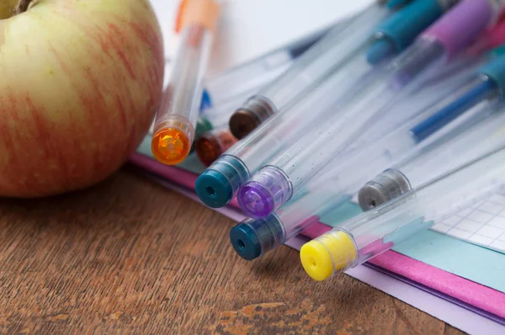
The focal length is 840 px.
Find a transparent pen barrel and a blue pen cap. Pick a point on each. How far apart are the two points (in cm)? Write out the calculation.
Transparent pen barrel: pixel (296, 118), depth ~ 19.1 cm
Blue pen cap: pixel (257, 236), depth ~ 17.1 cm
Gap in the image plane ~ 2.7 cm
Depth gap = 19.1 - 17.1 = 2.0 cm
Distance = sqrt(gap in the image plane**2 + depth gap**2) = sqrt(2.7**2 + 2.0**2) = 3.4 cm
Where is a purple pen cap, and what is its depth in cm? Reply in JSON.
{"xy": [264, 192], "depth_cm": 16.6}
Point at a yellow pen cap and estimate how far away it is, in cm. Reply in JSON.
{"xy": [327, 254], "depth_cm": 15.9}
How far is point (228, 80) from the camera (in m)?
0.241
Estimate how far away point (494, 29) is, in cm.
23.0
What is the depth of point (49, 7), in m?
0.182
